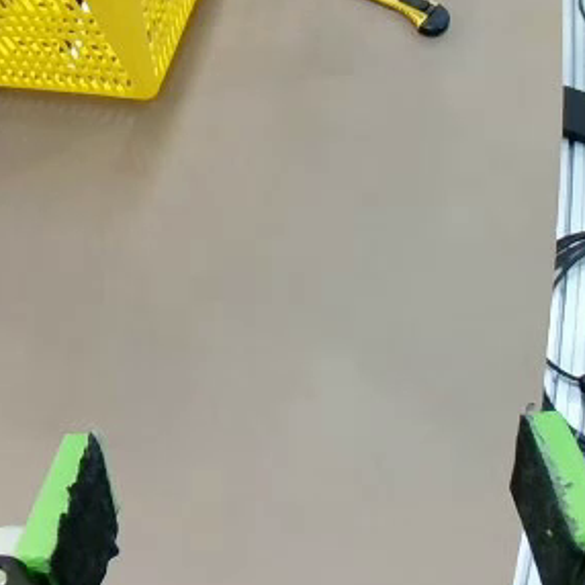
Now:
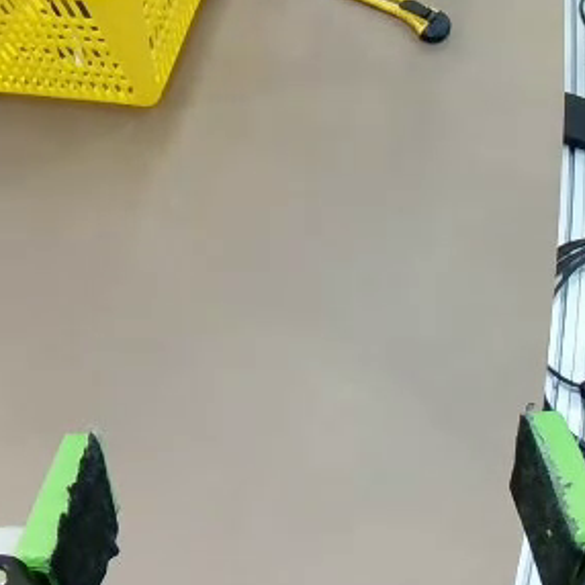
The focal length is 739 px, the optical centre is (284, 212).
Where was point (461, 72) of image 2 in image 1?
[460, 65]
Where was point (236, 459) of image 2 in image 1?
[235, 453]
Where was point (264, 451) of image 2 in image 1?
[263, 445]
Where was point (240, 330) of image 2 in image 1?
[238, 324]
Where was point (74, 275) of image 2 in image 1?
[73, 269]
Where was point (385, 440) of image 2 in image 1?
[384, 434]
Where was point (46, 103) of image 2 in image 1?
[44, 97]
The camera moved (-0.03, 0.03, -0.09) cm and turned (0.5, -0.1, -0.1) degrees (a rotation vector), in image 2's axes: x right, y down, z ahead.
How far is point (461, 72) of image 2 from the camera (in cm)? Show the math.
Same point in image 1: (460, 65)
Lens distortion: small
Without the rotation = (460, 65) rotated by (-0.5, 0.1, 0.1) degrees = (461, 72)
Disparity in x = 461 − 461 = 0 px, too small to triangulate
Depth by eye ≈ 63.6 cm
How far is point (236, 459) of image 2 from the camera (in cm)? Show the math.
Same point in image 1: (235, 453)
Lens distortion: too large to triangulate
Depth by eye ≈ 49.0 cm
